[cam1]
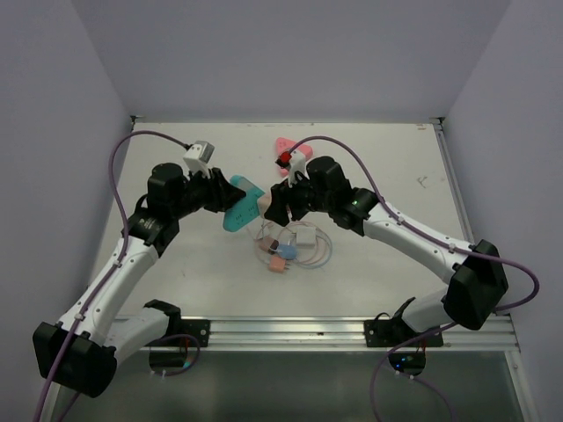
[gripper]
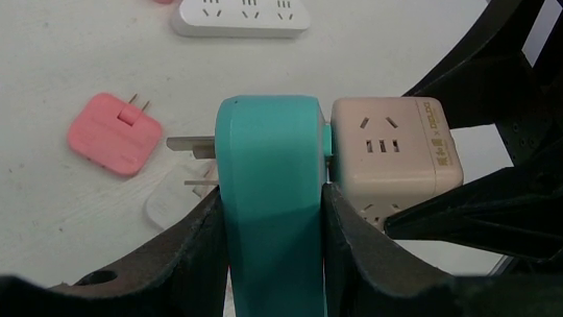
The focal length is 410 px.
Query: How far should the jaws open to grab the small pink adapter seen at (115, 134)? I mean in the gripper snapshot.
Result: 2.5 inches
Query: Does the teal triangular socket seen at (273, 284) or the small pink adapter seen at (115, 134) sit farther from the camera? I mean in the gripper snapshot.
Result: The small pink adapter
